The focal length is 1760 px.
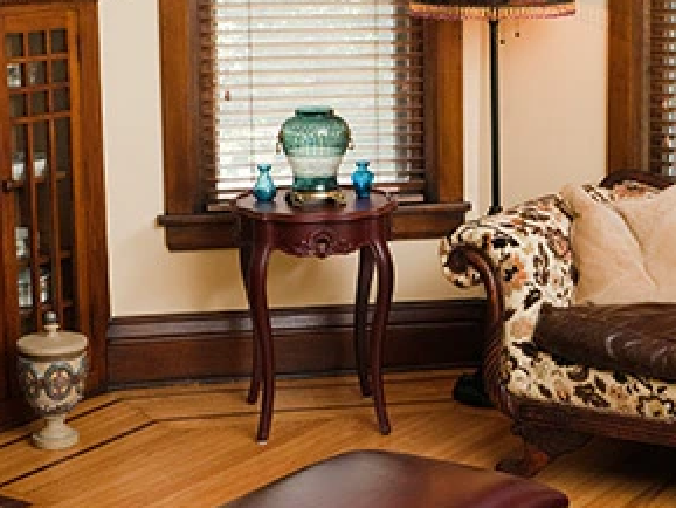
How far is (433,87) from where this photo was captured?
6088 mm

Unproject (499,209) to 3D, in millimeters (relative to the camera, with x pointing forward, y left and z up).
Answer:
(5851, -538, 148)

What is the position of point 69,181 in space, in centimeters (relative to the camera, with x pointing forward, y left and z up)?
(586, 87, 24)

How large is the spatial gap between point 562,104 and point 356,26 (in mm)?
759

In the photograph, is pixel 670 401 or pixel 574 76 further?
pixel 574 76

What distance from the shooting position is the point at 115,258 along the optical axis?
6.02 metres

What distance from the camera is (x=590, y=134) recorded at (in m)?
5.94

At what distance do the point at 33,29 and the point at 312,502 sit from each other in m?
2.57

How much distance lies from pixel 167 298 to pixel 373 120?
932 millimetres

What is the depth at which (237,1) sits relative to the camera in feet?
19.7

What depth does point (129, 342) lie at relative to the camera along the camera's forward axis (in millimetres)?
6073

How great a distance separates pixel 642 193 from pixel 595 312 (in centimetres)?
65

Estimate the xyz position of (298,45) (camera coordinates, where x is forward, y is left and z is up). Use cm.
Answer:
(606, 13, 71)

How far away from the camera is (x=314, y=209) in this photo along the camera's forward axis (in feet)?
17.9

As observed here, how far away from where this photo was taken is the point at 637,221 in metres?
5.20

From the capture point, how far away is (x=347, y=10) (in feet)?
19.9

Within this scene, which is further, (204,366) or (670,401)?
(204,366)

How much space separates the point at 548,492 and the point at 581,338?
4.28 feet

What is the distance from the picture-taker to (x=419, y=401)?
19.4ft

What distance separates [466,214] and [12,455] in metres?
1.75
